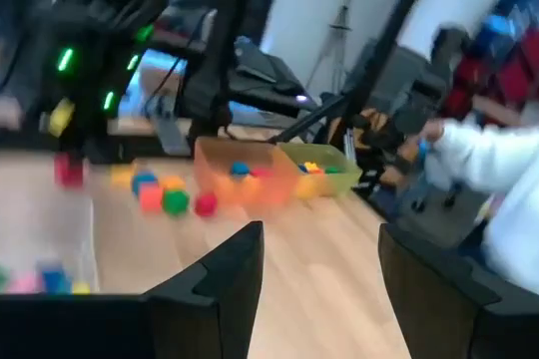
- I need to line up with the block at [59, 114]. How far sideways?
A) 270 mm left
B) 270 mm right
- A) 270 mm left
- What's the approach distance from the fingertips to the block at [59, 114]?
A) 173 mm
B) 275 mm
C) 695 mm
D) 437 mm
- B) 275 mm
